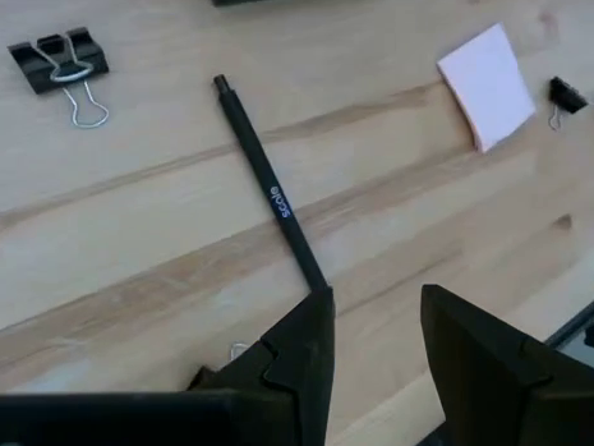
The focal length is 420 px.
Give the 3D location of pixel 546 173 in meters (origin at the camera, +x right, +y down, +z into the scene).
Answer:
(0.212, -0.043, 0.332)

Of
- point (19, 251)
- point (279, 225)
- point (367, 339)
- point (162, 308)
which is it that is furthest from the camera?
point (367, 339)

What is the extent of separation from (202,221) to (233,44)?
0.323ft

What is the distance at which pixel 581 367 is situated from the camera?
0.059 metres

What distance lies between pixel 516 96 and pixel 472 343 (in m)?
0.305

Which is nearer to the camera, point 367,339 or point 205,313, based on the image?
point 205,313

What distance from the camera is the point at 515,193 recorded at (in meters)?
0.317

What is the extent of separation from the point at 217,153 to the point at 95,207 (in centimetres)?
6.5

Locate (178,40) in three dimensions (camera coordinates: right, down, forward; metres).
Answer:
(-0.061, -0.094, 0.220)

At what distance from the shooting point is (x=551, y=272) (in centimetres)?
33.6

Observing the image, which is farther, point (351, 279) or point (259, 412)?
point (351, 279)

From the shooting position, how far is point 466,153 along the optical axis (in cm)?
29.7

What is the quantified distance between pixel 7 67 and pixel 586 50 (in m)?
0.435

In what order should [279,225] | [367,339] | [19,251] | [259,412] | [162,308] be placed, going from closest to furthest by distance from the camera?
1. [259,412]
2. [19,251]
3. [162,308]
4. [279,225]
5. [367,339]

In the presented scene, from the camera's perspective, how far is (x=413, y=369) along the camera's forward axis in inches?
10.95

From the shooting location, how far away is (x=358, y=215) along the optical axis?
0.261 metres

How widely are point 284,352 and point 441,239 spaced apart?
0.242 metres

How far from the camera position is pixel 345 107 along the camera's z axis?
25.7 cm

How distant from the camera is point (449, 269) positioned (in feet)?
0.953

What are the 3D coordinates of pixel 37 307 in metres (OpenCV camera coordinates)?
(-0.116, 0.038, 0.197)

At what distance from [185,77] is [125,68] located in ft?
0.092

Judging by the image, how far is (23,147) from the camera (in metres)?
0.195
